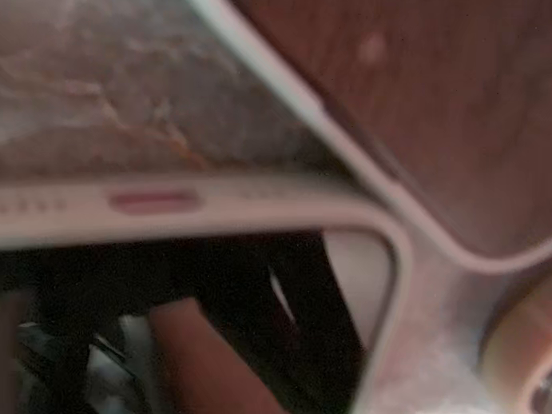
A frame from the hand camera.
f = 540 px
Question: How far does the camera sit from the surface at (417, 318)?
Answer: about 106 mm

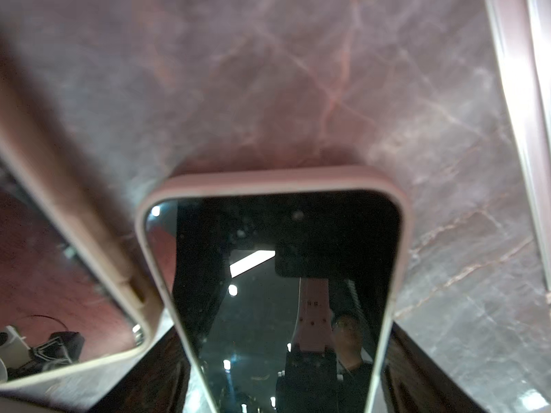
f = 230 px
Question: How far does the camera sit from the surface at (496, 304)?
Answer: about 109 mm

